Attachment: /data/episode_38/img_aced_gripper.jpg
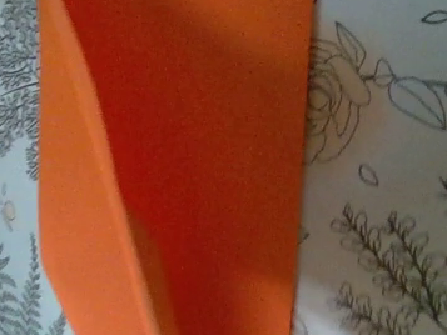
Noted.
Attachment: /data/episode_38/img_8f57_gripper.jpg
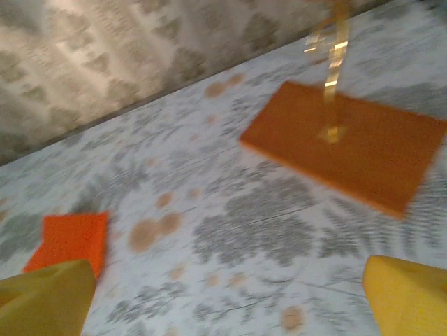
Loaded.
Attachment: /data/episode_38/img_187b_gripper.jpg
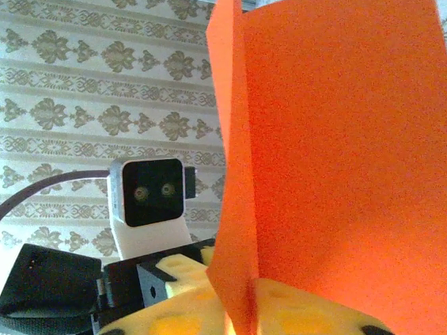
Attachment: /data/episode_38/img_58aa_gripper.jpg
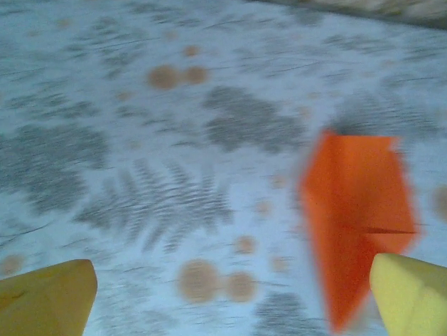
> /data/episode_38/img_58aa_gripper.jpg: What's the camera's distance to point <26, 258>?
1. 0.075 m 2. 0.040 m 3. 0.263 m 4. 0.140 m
3
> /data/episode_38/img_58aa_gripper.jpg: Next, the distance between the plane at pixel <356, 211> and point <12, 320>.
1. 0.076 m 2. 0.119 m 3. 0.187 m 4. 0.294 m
4
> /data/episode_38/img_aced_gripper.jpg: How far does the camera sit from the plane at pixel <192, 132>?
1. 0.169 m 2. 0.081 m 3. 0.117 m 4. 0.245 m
3
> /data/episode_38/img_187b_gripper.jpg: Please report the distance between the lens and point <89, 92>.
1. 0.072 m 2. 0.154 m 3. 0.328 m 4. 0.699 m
4
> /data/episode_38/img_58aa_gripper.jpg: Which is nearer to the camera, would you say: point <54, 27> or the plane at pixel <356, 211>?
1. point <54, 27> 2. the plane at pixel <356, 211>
2
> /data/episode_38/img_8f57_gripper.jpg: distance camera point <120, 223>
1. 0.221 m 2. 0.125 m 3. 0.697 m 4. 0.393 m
4
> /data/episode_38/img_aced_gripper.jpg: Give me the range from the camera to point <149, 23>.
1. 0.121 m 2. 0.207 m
1
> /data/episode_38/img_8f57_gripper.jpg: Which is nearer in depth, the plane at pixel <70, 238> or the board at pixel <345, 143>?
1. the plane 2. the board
2
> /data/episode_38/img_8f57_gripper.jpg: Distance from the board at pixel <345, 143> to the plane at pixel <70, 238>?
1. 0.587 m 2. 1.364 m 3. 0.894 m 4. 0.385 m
4
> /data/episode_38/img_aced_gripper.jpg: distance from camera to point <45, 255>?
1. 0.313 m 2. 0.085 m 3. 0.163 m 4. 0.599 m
3
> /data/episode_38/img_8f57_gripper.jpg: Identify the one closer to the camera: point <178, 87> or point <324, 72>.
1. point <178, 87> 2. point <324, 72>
2
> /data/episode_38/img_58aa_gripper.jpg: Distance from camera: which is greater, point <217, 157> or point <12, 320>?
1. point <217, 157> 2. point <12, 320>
1
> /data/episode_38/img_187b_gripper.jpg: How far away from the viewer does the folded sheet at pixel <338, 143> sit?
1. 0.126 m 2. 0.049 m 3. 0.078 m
1
